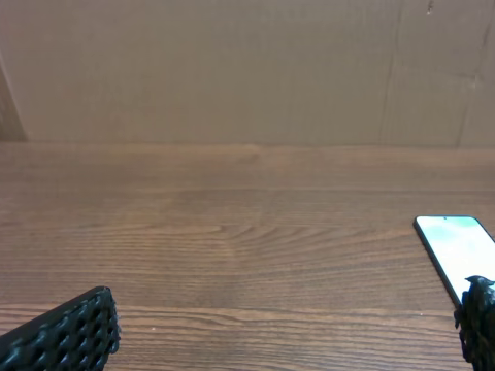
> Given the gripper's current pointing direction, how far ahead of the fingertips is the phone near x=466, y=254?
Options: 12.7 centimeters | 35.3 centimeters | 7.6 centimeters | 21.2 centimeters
21.2 centimeters
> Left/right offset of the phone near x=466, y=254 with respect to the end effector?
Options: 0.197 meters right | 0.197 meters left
0.197 meters right
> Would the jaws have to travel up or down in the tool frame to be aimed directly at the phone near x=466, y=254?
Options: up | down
down
